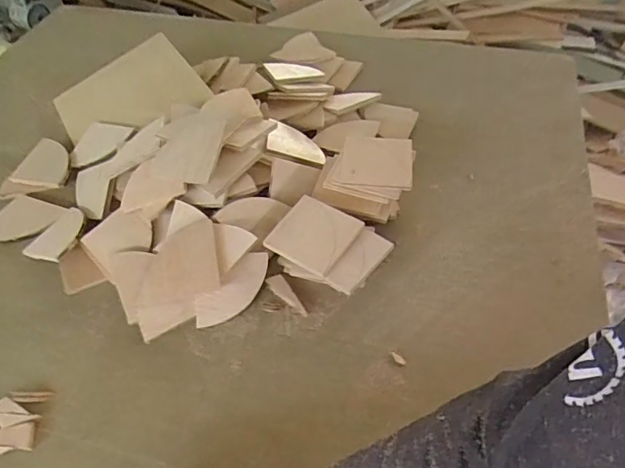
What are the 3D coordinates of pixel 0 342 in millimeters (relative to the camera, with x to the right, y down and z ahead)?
(-399, 140, 647)

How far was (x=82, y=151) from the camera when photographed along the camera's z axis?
84.9 centimetres

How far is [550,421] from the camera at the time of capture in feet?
0.956

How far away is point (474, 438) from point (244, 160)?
51.1 cm

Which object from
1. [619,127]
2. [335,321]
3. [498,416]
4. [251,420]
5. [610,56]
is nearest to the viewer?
[498,416]

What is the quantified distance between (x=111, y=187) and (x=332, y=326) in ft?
1.289

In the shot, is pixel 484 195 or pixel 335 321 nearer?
pixel 335 321

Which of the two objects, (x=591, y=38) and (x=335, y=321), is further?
(x=591, y=38)

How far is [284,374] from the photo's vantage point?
614mm

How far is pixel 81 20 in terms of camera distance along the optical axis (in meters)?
1.170

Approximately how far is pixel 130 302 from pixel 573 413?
0.532 meters

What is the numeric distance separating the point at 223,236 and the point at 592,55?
58.19 inches

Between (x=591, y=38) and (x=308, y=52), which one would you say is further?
(x=591, y=38)

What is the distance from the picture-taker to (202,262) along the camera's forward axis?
662 millimetres

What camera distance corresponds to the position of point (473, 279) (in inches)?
27.37

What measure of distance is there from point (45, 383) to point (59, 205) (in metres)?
0.295

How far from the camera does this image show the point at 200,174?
70.1cm

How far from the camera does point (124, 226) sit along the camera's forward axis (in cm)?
70.9

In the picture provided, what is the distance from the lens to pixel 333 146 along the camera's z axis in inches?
32.49

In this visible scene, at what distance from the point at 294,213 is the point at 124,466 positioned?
1.206 feet

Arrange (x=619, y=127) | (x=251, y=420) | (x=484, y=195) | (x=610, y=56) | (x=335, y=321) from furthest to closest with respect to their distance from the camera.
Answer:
(x=610, y=56) → (x=619, y=127) → (x=484, y=195) → (x=335, y=321) → (x=251, y=420)

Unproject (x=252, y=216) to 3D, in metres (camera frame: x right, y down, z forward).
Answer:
(-0.085, -0.024, 0.714)

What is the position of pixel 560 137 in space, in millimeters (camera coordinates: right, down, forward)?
(409, -160, 834)
